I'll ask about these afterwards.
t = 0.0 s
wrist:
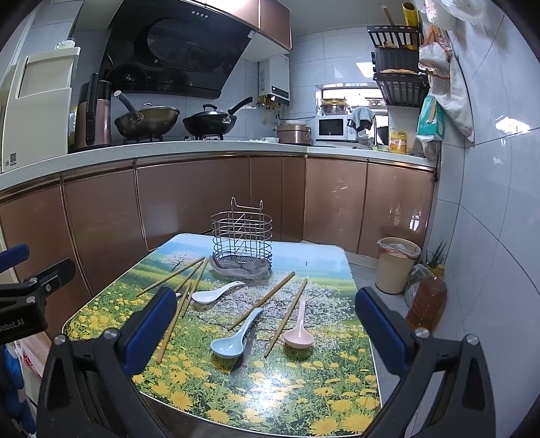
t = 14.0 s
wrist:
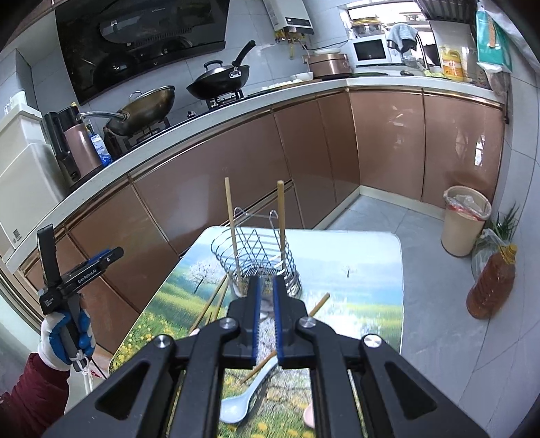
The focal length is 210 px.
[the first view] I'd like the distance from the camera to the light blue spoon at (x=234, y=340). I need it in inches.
11.9 in
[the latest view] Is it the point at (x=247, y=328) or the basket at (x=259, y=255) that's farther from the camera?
the basket at (x=259, y=255)
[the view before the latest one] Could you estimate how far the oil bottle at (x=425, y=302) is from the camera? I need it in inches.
28.3 in
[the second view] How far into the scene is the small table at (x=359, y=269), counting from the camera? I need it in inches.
16.3 in
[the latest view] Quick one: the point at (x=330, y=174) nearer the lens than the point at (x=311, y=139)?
no
